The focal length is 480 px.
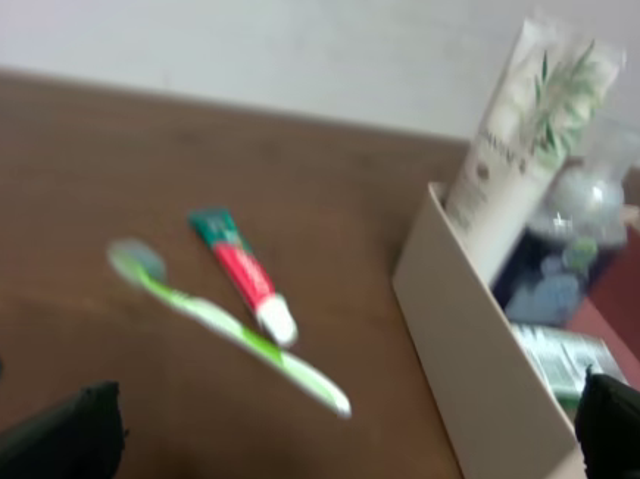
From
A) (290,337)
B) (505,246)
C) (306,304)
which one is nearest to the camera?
(505,246)

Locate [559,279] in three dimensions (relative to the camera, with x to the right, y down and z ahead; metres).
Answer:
(0.164, 0.028, 0.319)

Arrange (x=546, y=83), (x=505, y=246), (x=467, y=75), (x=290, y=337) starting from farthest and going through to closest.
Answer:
(x=467, y=75), (x=290, y=337), (x=505, y=246), (x=546, y=83)

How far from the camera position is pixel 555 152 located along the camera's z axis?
23.9cm

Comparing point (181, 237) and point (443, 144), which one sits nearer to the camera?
point (181, 237)

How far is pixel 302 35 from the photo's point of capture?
543 mm

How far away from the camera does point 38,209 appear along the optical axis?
14.36 inches

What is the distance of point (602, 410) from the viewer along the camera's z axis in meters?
0.09

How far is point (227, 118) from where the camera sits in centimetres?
55.2

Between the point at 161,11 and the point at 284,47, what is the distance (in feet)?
0.45

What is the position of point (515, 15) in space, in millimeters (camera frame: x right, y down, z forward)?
(232, -266, 550)

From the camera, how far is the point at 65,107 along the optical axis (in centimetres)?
49.5

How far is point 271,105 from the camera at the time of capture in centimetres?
59.2

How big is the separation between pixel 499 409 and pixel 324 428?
0.10 metres

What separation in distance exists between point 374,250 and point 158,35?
1.140ft

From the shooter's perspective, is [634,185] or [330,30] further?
[634,185]

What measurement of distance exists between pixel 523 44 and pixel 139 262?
0.27m

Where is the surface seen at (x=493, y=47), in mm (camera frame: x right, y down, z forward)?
(213, -235, 572)

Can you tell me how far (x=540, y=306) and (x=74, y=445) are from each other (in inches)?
12.68

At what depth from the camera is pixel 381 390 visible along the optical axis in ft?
0.97

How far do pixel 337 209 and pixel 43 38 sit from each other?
1.230ft

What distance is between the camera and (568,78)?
0.23 m
